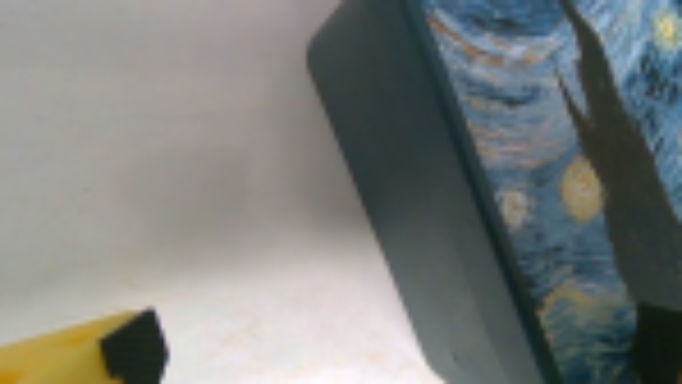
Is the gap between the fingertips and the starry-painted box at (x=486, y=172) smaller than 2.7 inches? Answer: Yep.
